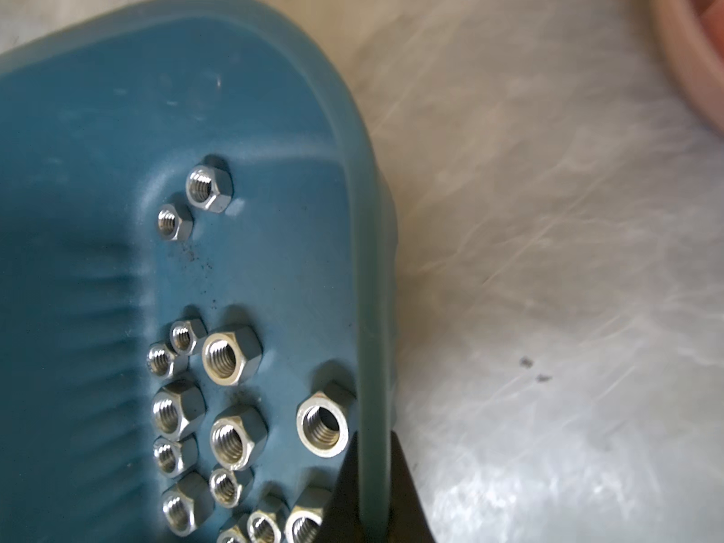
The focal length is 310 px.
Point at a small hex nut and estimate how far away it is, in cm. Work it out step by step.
Pixel: (176, 404)
Opposite edges: (165, 385), (190, 434)
Size in the image = sqrt((190 - 165)^2 + (434 - 385)^2) = 55 px
True size: about 2.6 cm
Depth = focal length * true size / size in the image = 310 * 2.6 / 55 = 14.7 cm
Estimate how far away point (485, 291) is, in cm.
13.5
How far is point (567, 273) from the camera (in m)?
0.126
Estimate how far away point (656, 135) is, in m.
0.117
